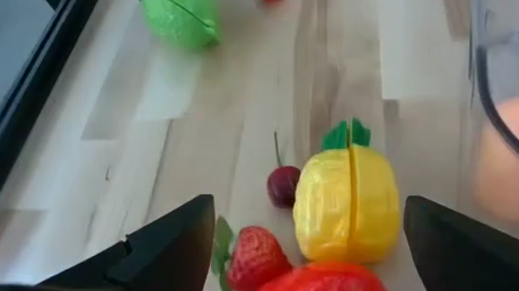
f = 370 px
Operator: If this image had been mistakenly mirrored left-to-right, on which side of the yellow fruit at (348,205) would the strawberry at (251,262) appear, left or right?
Robot: Right
Operator: Suppose the robot picks up the strawberry at (251,262), then the yellow fruit at (348,205). Which way does its hand move between the picks, left or right?
Robot: Right
Operator: Reading the picture as a north-up map, is the strawberry at (251,262) further north than the dark cherry at (283,185)?
Robot: No
